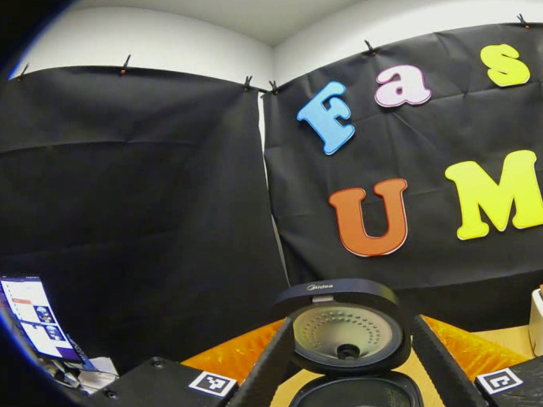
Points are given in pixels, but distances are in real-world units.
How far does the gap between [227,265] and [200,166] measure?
449mm

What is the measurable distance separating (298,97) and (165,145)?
698 millimetres

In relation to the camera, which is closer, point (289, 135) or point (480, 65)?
point (480, 65)

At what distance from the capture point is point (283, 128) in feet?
3.959

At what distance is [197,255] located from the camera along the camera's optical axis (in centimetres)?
91.1

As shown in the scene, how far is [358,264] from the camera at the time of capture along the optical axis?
84.6 cm

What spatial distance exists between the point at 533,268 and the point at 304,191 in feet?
3.122

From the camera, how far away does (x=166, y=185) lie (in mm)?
888

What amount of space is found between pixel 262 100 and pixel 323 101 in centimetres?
37.8

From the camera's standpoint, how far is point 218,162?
1036mm

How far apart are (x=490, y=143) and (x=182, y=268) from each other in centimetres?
118.7

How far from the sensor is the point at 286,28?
1.514 m

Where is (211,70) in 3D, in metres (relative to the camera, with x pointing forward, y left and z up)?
(1.289, 0.430, 0.871)

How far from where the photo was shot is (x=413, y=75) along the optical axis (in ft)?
2.571

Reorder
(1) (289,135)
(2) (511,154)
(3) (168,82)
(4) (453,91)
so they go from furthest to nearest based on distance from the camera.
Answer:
1. (1) (289,135)
2. (3) (168,82)
3. (4) (453,91)
4. (2) (511,154)

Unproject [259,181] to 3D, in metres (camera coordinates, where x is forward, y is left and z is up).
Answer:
(1.136, 0.058, 0.109)

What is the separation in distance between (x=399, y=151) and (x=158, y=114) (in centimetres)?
95.5

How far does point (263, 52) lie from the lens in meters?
1.547

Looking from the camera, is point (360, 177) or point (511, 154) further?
point (360, 177)

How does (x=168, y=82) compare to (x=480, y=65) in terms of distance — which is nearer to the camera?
(x=480, y=65)

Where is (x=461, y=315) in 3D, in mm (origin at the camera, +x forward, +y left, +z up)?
(569, -583, -429)

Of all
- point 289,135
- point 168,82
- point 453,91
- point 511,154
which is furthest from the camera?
point 289,135

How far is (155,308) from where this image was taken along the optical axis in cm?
77.4
